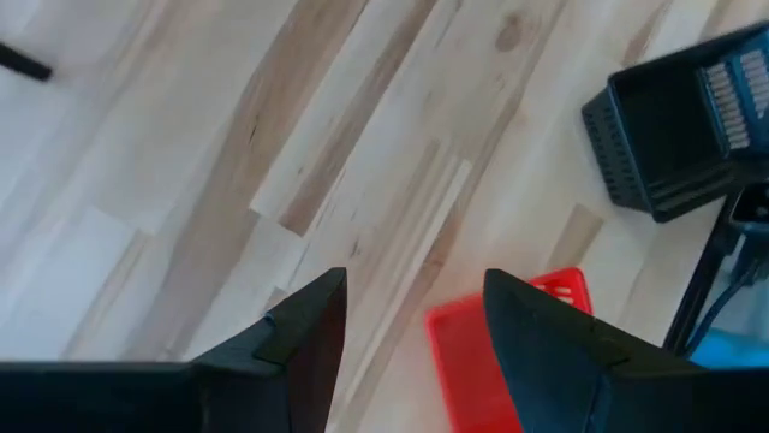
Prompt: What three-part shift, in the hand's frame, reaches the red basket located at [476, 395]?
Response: 2.4 inches right, 7.1 inches down and 5.8 inches forward in the hand's frame.

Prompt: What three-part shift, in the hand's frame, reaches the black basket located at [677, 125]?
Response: 9.9 inches right, 0.7 inches up and 10.2 inches forward in the hand's frame.

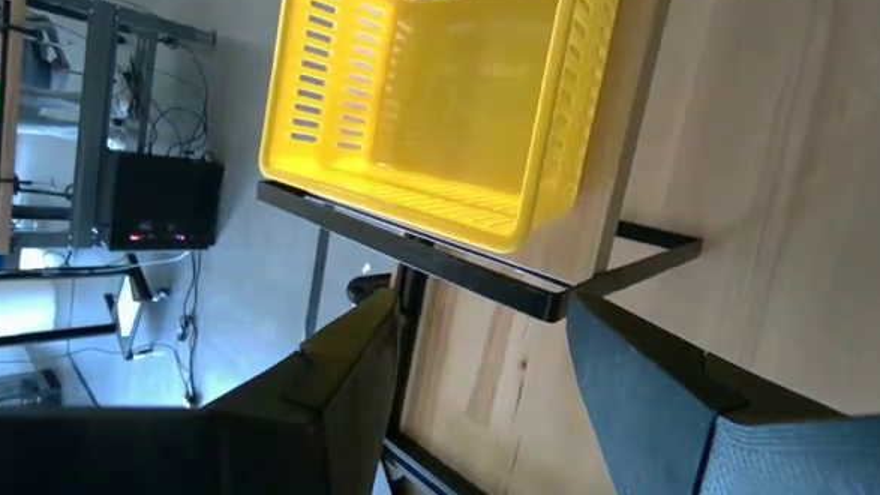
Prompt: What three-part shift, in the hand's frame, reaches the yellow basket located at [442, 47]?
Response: 0.5 inches left, 2.3 inches up and 6.1 inches forward in the hand's frame.

